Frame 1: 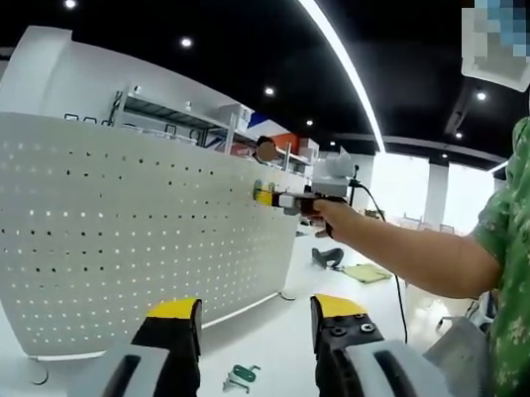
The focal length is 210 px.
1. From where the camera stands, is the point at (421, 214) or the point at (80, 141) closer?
the point at (80, 141)
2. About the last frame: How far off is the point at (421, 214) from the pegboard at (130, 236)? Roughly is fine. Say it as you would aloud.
five hundred ninety-three centimetres
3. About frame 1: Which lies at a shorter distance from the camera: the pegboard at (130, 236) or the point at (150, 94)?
the pegboard at (130, 236)
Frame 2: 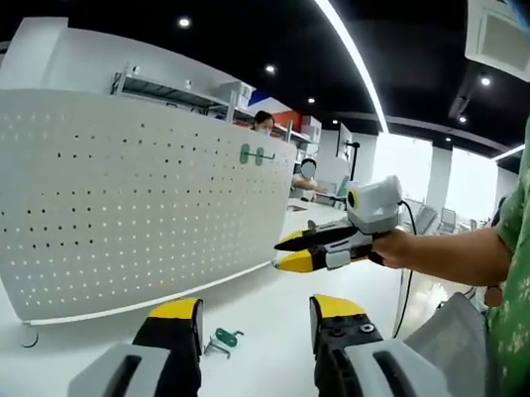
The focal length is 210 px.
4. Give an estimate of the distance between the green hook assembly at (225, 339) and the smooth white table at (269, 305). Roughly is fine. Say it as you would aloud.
fifteen centimetres
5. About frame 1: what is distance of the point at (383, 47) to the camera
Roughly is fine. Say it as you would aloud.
one hundred seventy-six centimetres
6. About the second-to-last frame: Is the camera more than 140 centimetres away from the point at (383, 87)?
yes
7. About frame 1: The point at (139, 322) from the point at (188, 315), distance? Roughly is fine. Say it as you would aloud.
twenty-nine centimetres
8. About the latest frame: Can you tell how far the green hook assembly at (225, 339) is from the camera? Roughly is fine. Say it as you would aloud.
twenty-nine centimetres
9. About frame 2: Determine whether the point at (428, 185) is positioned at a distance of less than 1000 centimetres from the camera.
yes
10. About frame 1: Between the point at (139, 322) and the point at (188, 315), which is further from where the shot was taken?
the point at (139, 322)
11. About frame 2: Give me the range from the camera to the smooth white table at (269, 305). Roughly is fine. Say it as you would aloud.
forty-three centimetres
